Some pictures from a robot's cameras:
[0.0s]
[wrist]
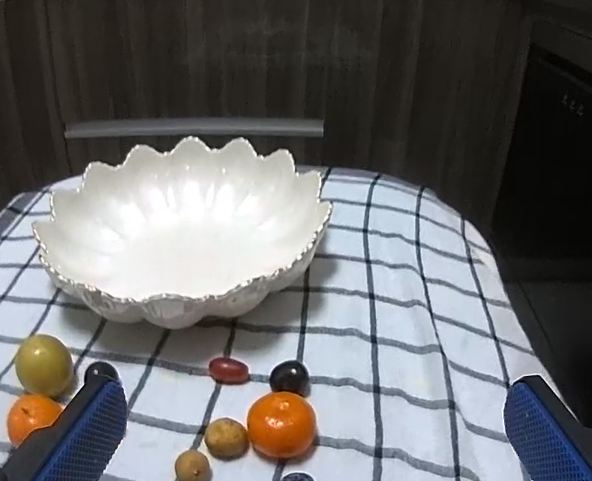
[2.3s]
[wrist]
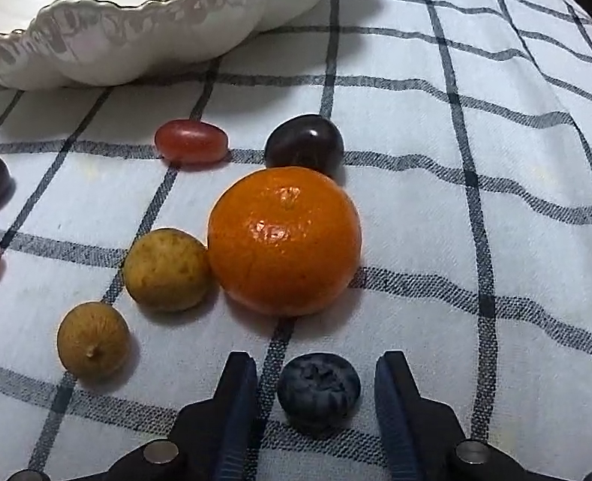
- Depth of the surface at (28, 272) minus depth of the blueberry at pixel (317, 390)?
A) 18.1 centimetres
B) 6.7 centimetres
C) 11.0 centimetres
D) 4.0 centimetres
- D
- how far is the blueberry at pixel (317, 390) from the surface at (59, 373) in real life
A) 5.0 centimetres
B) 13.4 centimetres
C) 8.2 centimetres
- C
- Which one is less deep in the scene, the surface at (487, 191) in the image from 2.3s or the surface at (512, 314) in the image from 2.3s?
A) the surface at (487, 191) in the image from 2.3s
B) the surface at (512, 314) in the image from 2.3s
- B
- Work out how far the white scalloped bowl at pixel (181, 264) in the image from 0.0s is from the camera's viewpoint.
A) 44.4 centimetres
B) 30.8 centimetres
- A
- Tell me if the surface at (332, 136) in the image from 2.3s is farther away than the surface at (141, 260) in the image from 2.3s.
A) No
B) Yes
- B
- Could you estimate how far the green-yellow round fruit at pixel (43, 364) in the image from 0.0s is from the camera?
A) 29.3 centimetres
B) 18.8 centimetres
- A
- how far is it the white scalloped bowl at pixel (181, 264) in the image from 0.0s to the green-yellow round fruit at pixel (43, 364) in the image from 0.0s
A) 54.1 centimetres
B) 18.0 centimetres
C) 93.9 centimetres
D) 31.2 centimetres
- B
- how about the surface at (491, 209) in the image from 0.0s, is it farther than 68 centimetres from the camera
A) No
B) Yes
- B
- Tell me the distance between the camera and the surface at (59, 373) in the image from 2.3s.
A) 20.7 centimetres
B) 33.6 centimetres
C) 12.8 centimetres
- C
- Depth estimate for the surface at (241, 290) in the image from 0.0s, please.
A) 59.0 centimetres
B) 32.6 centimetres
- B
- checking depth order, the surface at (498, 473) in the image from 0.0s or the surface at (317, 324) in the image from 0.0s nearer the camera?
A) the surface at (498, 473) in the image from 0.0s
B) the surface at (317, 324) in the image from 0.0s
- A
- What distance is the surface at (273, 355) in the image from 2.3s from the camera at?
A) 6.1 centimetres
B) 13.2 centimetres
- B
